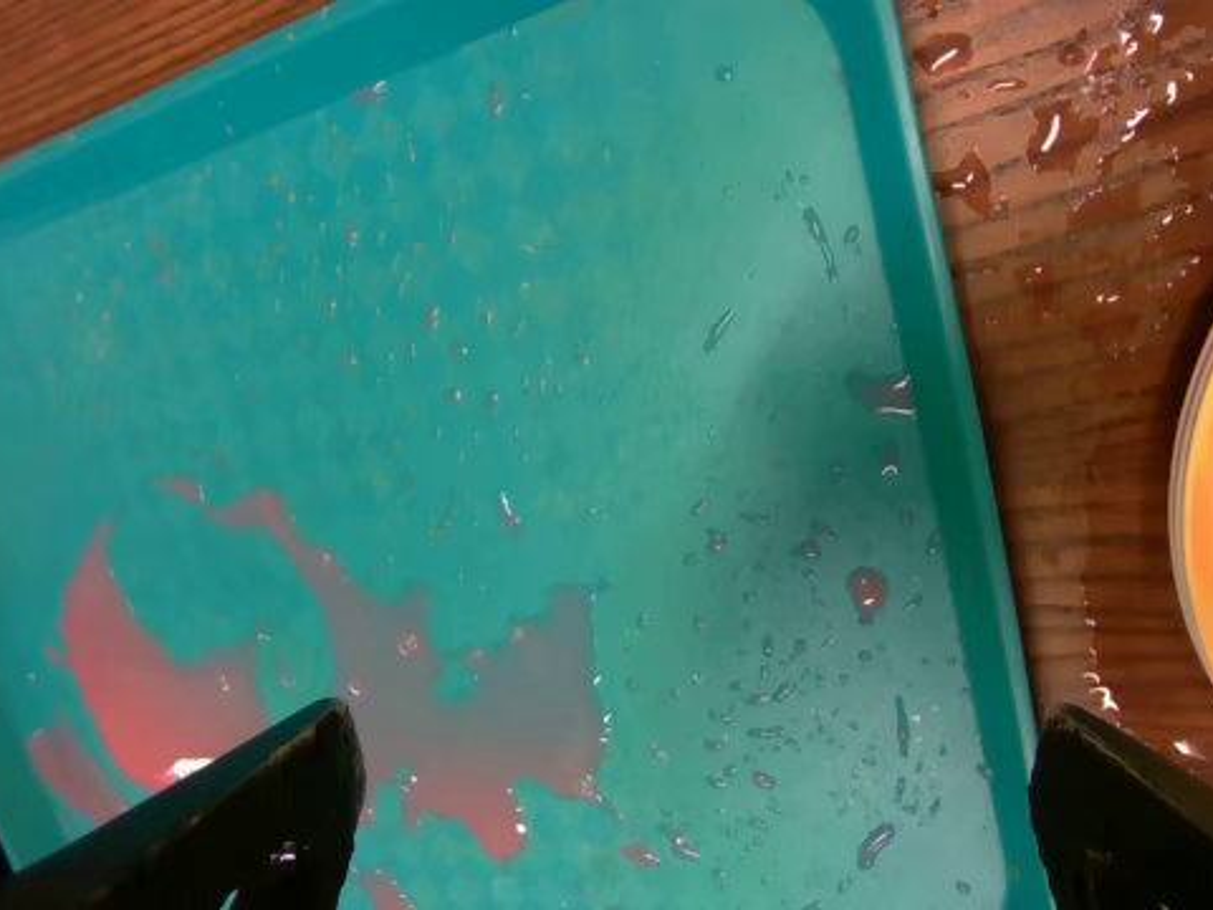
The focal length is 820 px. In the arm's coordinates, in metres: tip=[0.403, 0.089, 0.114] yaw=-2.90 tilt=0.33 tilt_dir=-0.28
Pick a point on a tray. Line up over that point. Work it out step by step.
Tray: pixel (726, 456)
Where the gripper would land: (831, 475)
Error right in the image ≈ -0.027 m
Error up in the image ≈ 0.003 m
Image right, in the arm's axes = (cos(yaw), sin(yaw)) = (cos(-2.90), sin(-2.90)) = (-0.971, -0.239)
Image up, in the arm's axes = (-sin(yaw), cos(yaw)) = (0.239, -0.971)
Move = error right × image right + error up × image up = -0.027 × (-0.971, -0.239) + 0.003 × (0.239, -0.971) = (0.027, 0.004) m
Goal = tip + move = (0.403, 0.089) + (0.027, 0.004) = (0.430, 0.093) m
Length of the move = √(0.027² + 0.004²) = 0.027 m
Lined up before the move (within 0.02 m)? 0.027 ≥ 0.02, so no
